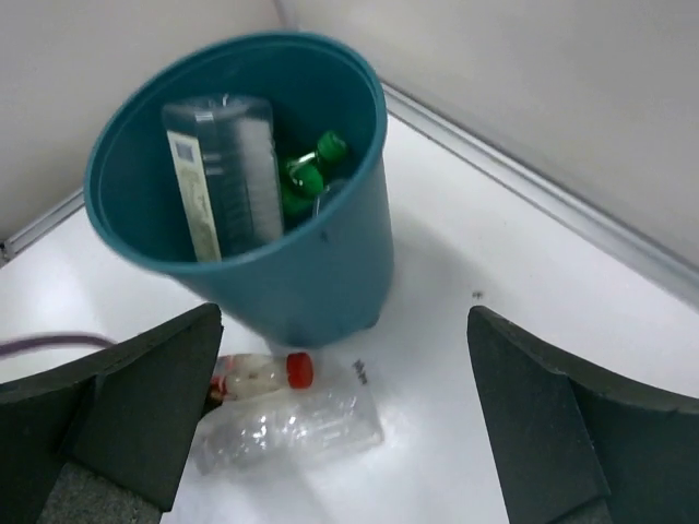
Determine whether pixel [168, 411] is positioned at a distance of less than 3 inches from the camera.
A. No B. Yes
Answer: A
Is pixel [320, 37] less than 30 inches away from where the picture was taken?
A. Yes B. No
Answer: A
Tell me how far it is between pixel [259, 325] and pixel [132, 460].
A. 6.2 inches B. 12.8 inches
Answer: B
